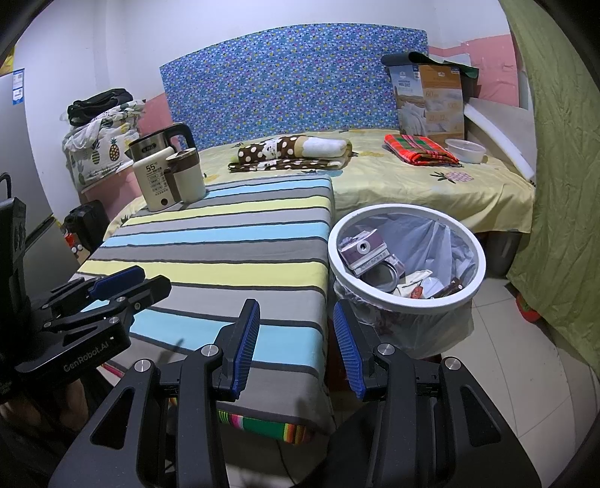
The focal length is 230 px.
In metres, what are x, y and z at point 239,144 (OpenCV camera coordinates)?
(-0.377, -0.722, 1.444)

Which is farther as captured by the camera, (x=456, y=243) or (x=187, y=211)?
(x=187, y=211)

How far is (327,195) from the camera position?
1.550 feet

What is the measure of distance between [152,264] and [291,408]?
0.336 meters

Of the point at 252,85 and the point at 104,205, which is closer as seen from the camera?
the point at 104,205

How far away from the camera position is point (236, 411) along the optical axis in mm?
159

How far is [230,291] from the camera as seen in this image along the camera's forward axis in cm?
28.1

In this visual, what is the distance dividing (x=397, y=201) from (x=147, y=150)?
73.4cm

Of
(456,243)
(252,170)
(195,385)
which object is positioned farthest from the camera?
(252,170)

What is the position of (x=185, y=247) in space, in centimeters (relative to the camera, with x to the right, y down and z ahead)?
(-19.6, -0.3, 38.4)

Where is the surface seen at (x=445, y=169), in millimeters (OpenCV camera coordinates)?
(605, -317, 733)

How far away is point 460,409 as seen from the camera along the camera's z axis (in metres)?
0.043

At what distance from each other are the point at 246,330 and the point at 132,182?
140.4 centimetres

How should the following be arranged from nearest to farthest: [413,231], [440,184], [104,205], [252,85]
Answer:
[413,231]
[440,184]
[104,205]
[252,85]

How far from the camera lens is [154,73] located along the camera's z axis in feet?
3.653

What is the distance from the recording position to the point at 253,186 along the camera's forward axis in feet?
1.893

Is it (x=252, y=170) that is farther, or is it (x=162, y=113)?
(x=162, y=113)

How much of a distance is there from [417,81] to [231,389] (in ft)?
4.487

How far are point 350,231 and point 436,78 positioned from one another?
1.145 metres

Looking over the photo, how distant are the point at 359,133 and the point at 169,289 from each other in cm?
148.1

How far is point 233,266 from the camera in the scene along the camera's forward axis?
321 millimetres

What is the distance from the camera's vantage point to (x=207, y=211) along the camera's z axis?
1.629 feet

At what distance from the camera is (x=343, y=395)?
40.9 cm
